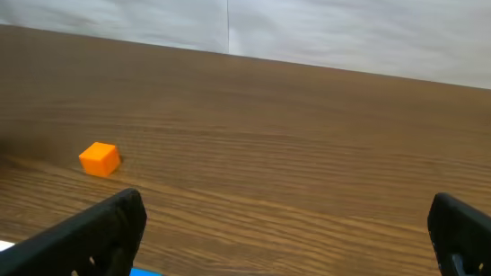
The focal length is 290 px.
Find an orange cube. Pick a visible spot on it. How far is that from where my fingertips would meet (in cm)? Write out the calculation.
Where the fingertips would meet: pixel (286, 207), depth ≈ 9.9 cm
Orange cube: pixel (100, 155), depth ≈ 32.3 cm
Ahead = object depth - fingertip depth = 32.3 - 9.9 = 22.4 cm
Right of the fingertips ≈ -20.5 cm
Down from the fingertips ≈ 1.2 cm
Straight-line distance = sqrt(ahead^2 + right^2 + down^2) = sqrt(22.4^2 + (-20.5)^2 + 1.2^2) = 30.4 cm
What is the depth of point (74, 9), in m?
0.661
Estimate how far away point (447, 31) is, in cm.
55.6
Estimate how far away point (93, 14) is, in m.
0.660
